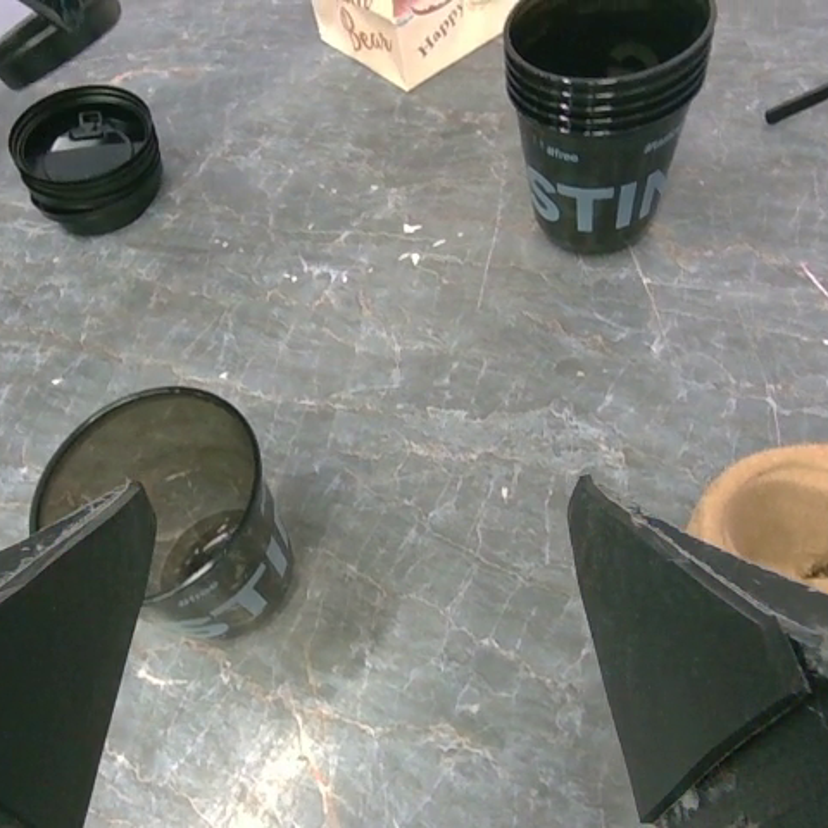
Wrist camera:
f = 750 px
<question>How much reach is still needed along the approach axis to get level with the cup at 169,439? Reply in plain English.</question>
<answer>The gripper's remaining advance to be level with the cup at 169,439 is 10.4 cm.</answer>
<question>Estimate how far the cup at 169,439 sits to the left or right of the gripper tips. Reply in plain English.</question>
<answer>The lateral move that lines the hand up with the cup at 169,439 is 7.9 cm to the left.</answer>
